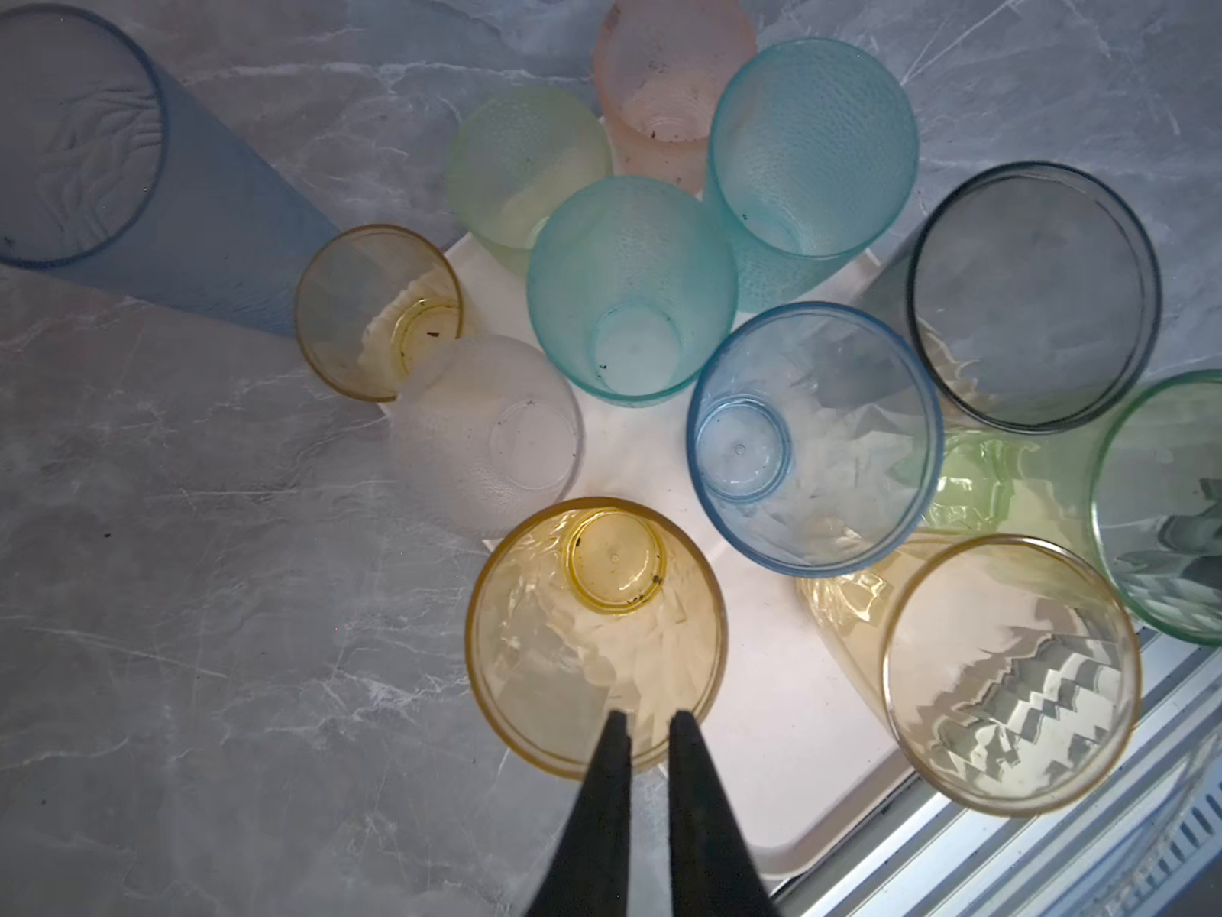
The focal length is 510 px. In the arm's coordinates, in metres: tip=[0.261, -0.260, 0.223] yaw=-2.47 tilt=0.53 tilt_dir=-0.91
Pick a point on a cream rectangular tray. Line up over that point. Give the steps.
Cream rectangular tray: pixel (776, 763)
Spot straight below the gripper: (644, 568)
Error right in the image ≈ 0.077 m
Error up in the image ≈ -0.107 m
Image right, in the arm's axes = (cos(yaw), sin(yaw)) = (cos(-2.47), sin(-2.47)) = (-0.783, -0.622)
Image up, in the arm's axes = (-sin(yaw), cos(yaw)) = (0.622, -0.783)
Move = error right × image right + error up × image up = 0.077 × (-0.783, -0.622) + (-0.107) × (0.622, -0.783) = (-0.127, 0.036) m
New position = tip + move = (0.261, -0.260) + (-0.127, 0.036) = (0.134, -0.224) m
Distance to move = √((-0.127)² + 0.036²) = 0.132 m
Lined up before moving (within 0.02 m)? 0.132 ≥ 0.02, so no
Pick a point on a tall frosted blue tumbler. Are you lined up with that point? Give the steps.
Tall frosted blue tumbler: pixel (46, 134)
Spot straight below the gripper: (644, 568)
Error right in the image ≈ -0.219 m
Error up in the image ≈ 0.166 m
Image right, in the arm's axes = (cos(yaw), sin(yaw)) = (cos(-2.47), sin(-2.47)) = (-0.783, -0.622)
Image up, in the arm's axes = (-sin(yaw), cos(yaw)) = (0.622, -0.783)
Move = error right × image right + error up × image up = -0.219 × (-0.783, -0.622) + 0.166 × (0.622, -0.783) = (0.275, 0.006) m
New position = tip + move = (0.261, -0.260) + (0.275, 0.006) = (0.536, -0.254) m
Distance to move = √(0.275² + 0.006²) = 0.275 m
Lined up (within 0.02 m)? 0.275 ≥ 0.02, so no
